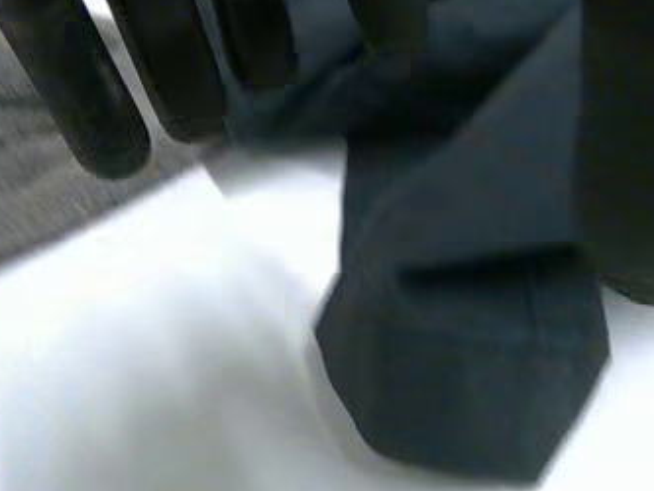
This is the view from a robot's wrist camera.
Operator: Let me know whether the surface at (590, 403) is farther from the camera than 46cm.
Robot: No
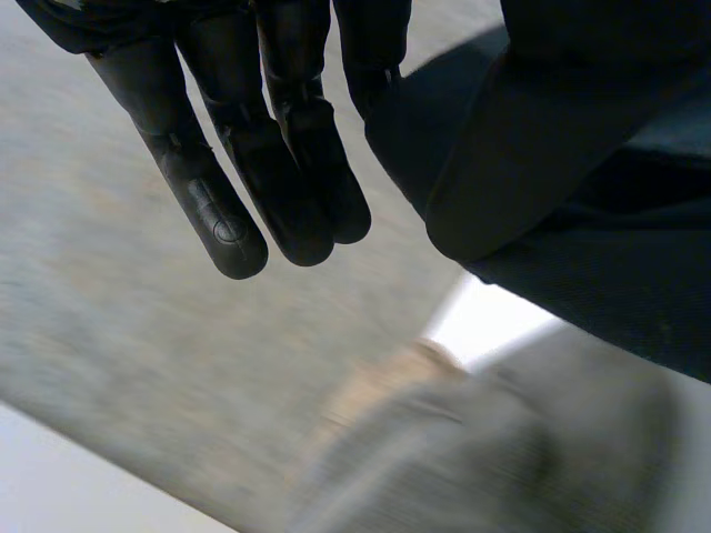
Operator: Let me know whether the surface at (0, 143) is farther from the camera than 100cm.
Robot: No
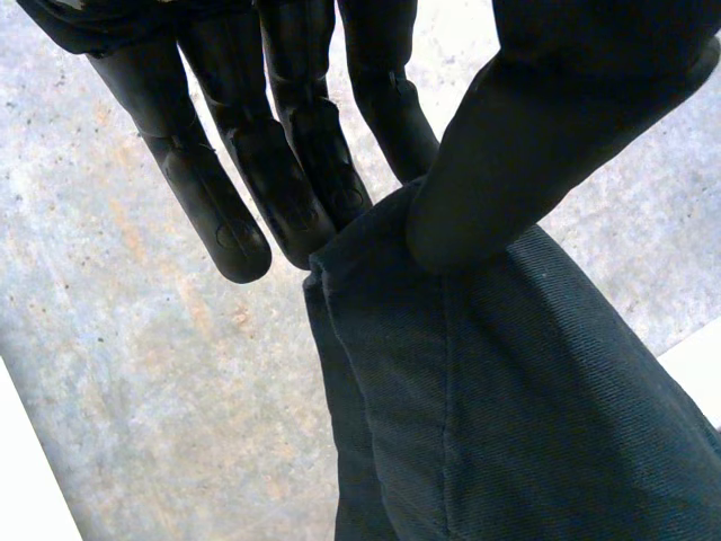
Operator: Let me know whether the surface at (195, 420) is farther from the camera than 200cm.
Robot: No
